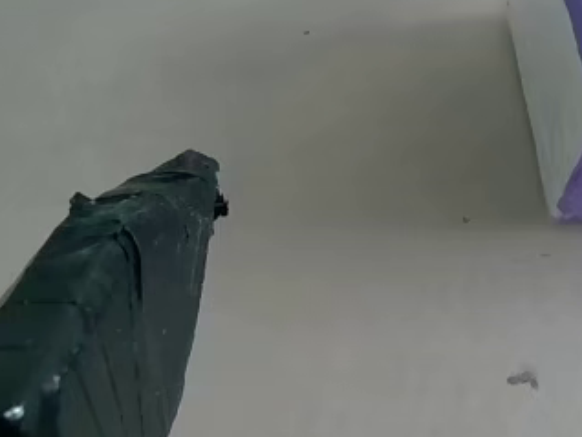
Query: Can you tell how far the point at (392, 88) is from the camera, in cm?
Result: 25.3
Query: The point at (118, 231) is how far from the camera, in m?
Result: 0.076
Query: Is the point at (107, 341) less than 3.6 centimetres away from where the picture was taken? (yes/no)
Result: no
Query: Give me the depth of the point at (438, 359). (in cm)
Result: 21.2
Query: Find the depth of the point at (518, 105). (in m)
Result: 0.245
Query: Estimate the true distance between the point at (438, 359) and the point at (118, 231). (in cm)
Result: 15.4
